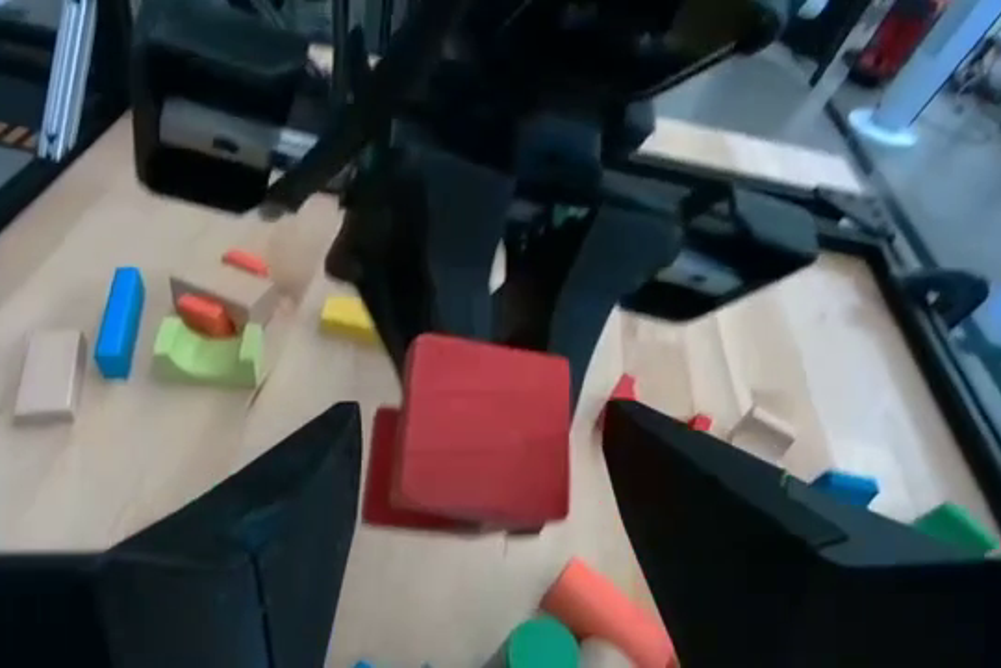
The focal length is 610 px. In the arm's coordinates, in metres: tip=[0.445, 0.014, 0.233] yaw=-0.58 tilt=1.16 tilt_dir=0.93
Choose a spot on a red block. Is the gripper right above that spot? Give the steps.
Red block: at (484, 416)
Where the gripper would land: (476, 435)
Gap right in the image ≈ 0.000 m
Gap up in the image ≈ -0.001 m
Image right, in the arm's axes = (cos(yaw), sin(yaw)) = (cos(-0.58), sin(-0.58)) = (0.836, -0.548)
Image up, in the arm's axes = (-sin(yaw), cos(yaw)) = (0.548, 0.836)
Move = gap right * image right + gap up * image up = 0.000 * (0.836, -0.548) + (-0.001) * (0.548, 0.836) = (-0.001, -0.001) m
New position = tip + move = (0.445, 0.014) + (-0.001, -0.001) = (0.444, 0.013) m
Distance to move = sqrt((-0.001)^2 + (-0.001)^2) = 0.001 m
Lined up (within 0.02 m)? 0.001 < 0.02, so yes
